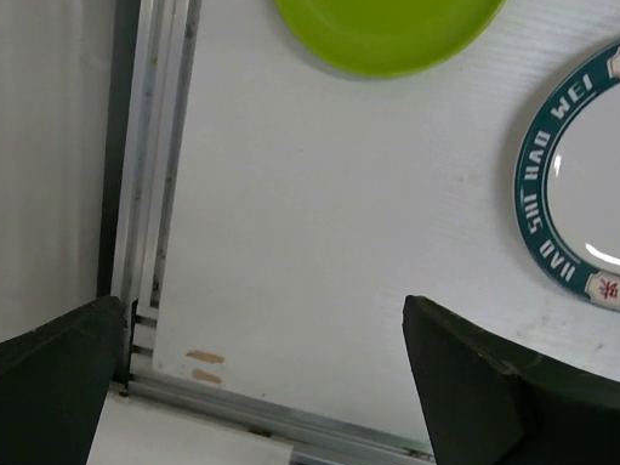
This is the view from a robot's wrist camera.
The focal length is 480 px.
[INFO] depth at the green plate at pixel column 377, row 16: 30.0 centimeters
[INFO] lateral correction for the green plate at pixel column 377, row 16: right: 7.0 centimeters
